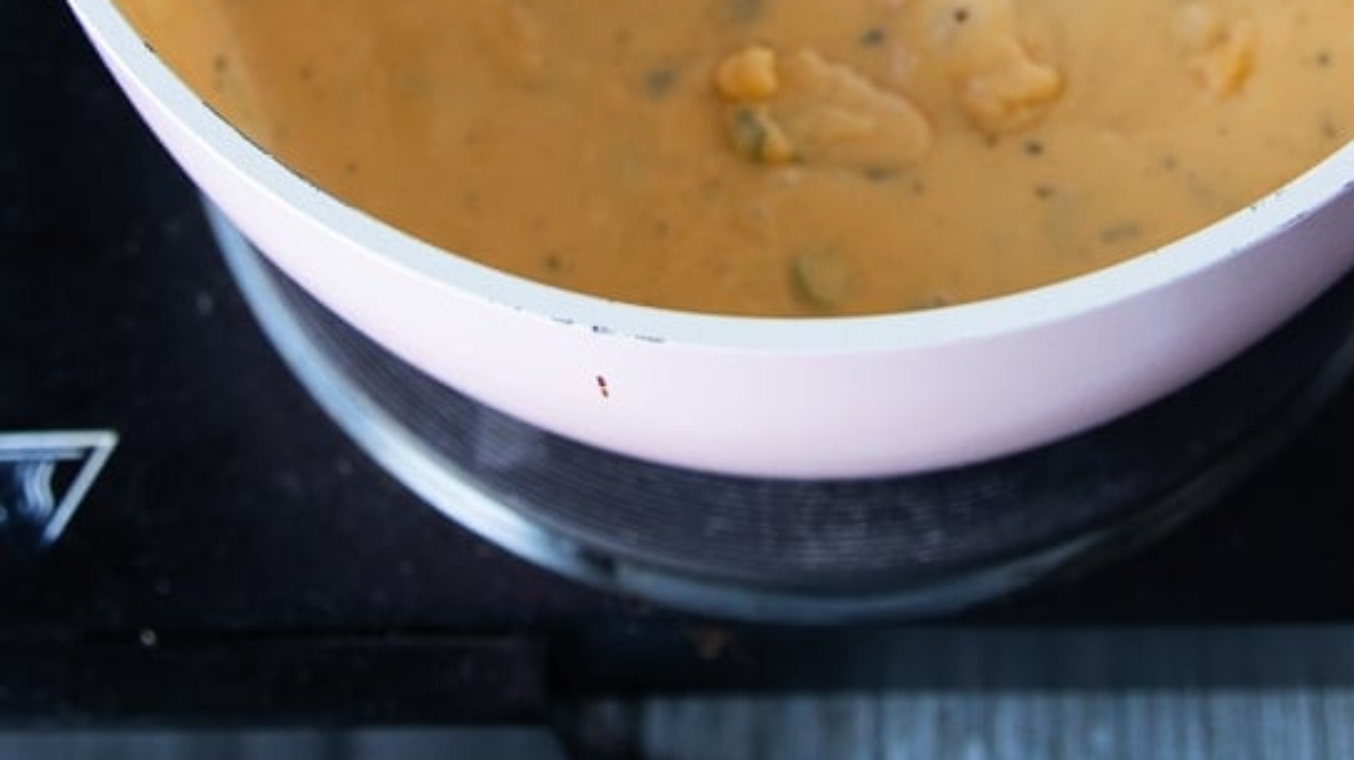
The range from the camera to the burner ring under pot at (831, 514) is 65.3 cm.
